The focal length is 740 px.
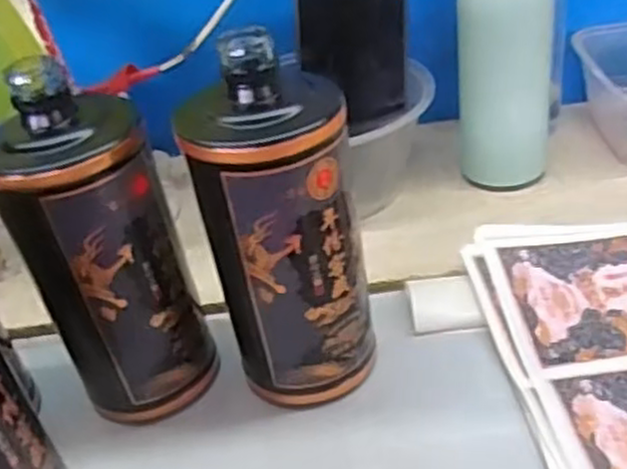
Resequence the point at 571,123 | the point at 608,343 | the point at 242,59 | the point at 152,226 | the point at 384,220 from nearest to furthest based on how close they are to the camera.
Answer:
the point at 242,59
the point at 152,226
the point at 608,343
the point at 384,220
the point at 571,123

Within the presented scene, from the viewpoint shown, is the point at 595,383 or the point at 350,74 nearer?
the point at 595,383

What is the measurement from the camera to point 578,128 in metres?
0.60

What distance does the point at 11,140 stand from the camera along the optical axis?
1.155ft

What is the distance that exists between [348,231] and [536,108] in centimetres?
22.1

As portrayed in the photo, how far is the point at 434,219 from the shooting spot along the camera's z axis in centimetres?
53.2

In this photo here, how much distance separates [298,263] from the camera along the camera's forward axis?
0.36 m

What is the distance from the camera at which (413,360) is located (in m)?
0.44

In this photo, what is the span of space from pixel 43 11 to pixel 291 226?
11.61 inches

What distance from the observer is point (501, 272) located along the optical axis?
454 mm

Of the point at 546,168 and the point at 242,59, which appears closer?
the point at 242,59

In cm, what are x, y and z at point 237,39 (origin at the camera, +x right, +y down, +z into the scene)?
(-3.3, -8.6, 33.7)

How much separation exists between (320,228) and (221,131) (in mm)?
64

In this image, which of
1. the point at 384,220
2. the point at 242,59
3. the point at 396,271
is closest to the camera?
the point at 242,59

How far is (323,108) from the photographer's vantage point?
344 mm

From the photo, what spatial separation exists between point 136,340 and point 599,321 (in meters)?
0.26

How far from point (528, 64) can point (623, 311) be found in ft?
0.59

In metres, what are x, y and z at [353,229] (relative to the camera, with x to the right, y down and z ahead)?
(0.021, -0.002, 0.378)

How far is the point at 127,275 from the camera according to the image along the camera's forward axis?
0.37 m

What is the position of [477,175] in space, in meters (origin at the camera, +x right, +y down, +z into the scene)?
(0.123, -0.043, 0.551)

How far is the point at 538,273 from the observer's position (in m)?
0.46

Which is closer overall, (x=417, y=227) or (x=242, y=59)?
(x=242, y=59)

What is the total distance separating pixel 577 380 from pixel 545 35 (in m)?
0.23
